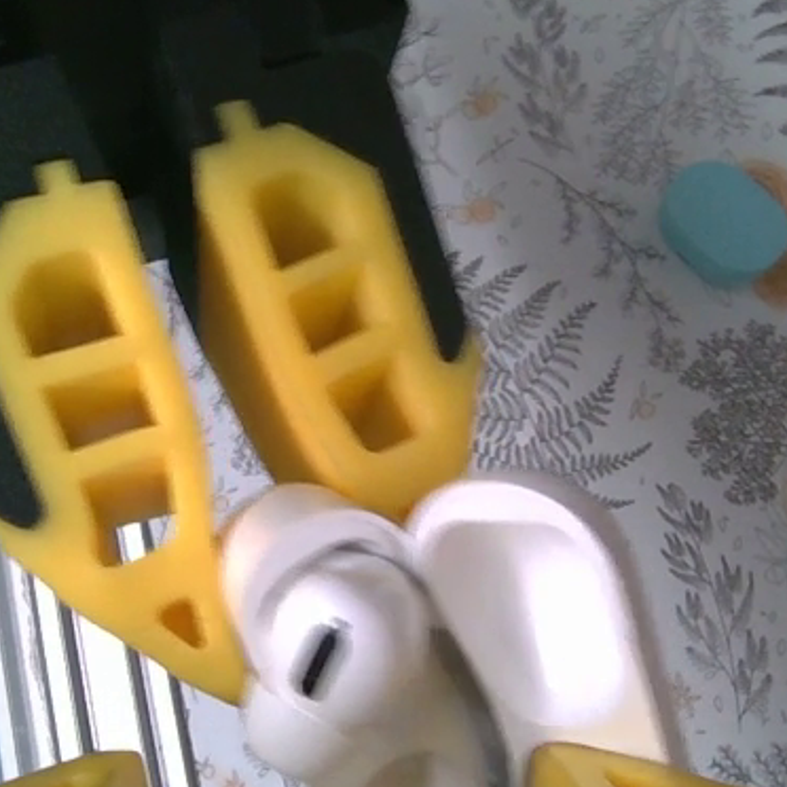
Prompt: gripper aperture needed for the teal case at [720, 218]? Reply in plain English.
Response: Roughly 2.4 inches.

